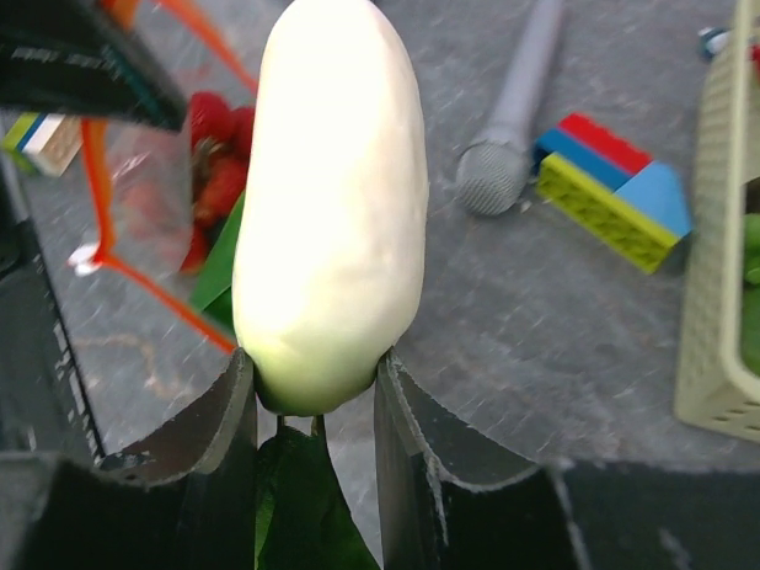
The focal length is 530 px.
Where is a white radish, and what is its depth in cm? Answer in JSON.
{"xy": [327, 276], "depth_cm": 12.3}
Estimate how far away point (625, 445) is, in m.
0.292
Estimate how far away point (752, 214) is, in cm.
28.3
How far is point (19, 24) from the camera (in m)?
0.187
